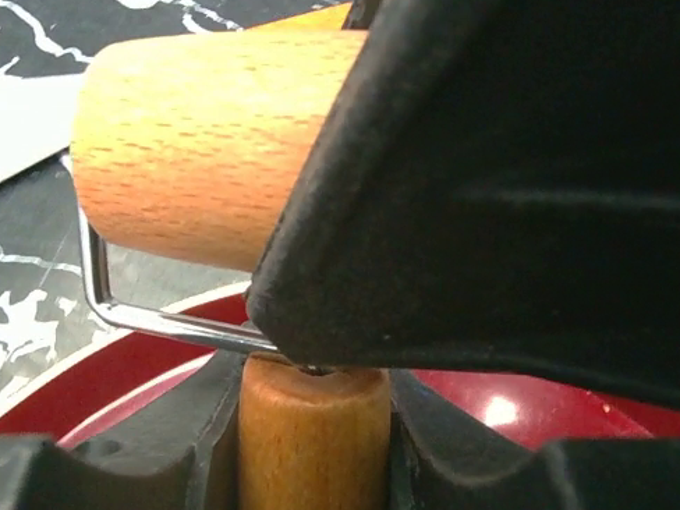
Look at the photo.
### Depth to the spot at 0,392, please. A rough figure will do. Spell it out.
Nineteen centimetres.

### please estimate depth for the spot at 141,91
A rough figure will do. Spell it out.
Six centimetres.

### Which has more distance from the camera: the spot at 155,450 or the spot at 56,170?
The spot at 56,170.

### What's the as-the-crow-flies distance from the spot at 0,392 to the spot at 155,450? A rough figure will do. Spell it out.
Fifteen centimetres.

